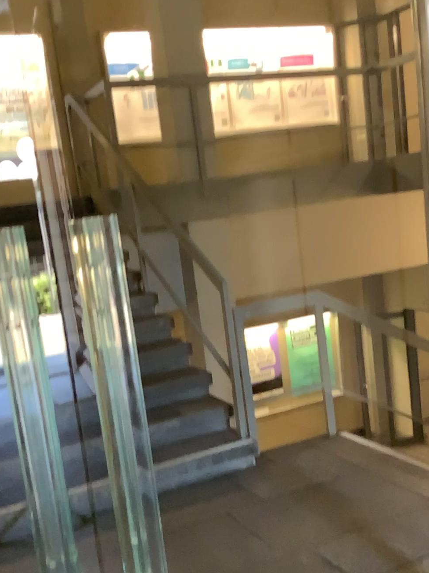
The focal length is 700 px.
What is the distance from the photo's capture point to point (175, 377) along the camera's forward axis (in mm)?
4619

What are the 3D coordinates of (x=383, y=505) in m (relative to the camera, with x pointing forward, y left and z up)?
(3.33, -0.82, -1.06)

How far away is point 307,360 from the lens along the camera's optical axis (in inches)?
174

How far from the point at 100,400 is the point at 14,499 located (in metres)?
2.09

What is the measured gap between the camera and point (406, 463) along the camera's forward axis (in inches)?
151

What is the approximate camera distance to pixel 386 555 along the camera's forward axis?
2.87 metres

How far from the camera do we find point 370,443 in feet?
14.0

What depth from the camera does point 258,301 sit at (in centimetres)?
433

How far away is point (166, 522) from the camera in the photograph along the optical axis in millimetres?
3433

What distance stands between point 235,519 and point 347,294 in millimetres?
1828

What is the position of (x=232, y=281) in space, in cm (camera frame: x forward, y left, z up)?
(410, -10, 3)

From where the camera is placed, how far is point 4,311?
68.7 inches

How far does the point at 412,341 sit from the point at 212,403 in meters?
1.38

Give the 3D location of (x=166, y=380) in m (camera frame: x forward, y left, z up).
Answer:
(4.59, 0.32, -0.62)

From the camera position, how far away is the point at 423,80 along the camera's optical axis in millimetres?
2244
